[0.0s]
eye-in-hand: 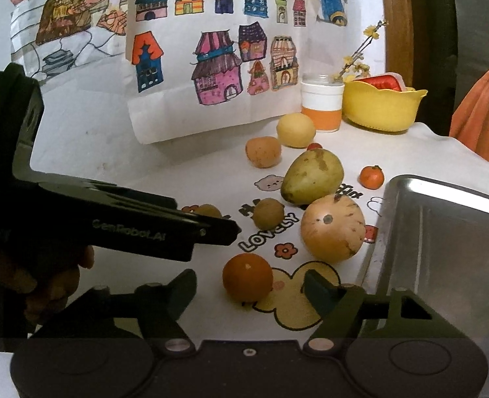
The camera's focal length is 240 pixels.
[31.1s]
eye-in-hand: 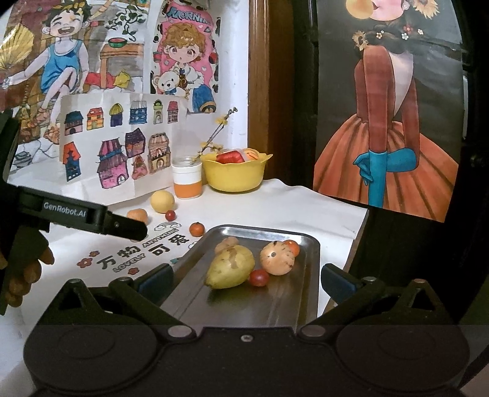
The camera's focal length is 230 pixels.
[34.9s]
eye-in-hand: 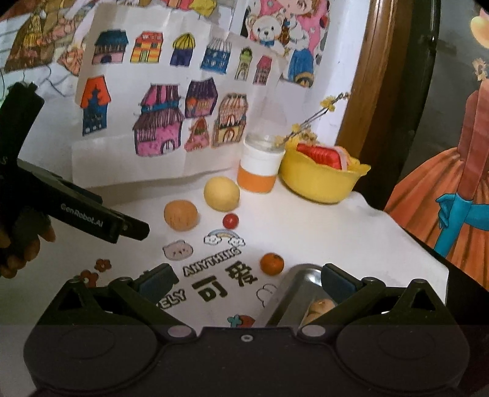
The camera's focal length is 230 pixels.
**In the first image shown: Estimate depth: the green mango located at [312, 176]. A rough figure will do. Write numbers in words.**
twenty-two centimetres

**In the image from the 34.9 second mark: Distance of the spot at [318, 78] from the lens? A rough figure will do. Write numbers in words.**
fifty centimetres

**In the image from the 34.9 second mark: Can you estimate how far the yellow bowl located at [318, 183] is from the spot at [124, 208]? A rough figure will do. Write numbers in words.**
thirty-six centimetres

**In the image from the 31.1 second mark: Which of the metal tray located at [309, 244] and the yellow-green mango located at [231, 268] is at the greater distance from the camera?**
the metal tray

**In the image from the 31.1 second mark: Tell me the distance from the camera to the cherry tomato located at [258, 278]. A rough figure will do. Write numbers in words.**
thirty centimetres

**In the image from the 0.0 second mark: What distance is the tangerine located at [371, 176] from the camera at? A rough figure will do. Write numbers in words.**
twenty-six centimetres

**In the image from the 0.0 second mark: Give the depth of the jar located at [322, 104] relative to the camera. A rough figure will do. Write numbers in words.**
forty-one centimetres

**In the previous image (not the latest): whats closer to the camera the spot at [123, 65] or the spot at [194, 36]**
the spot at [123, 65]

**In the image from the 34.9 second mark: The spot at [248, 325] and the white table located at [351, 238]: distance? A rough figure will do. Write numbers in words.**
twenty-eight centimetres

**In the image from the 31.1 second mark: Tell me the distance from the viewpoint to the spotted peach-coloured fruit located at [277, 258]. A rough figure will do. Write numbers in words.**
thirty-one centimetres

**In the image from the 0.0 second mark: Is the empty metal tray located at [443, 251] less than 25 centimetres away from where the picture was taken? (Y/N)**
Y

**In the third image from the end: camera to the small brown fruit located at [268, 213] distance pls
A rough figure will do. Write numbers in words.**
twenty-one centimetres

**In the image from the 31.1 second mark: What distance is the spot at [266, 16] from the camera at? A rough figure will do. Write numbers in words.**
fifty-seven centimetres

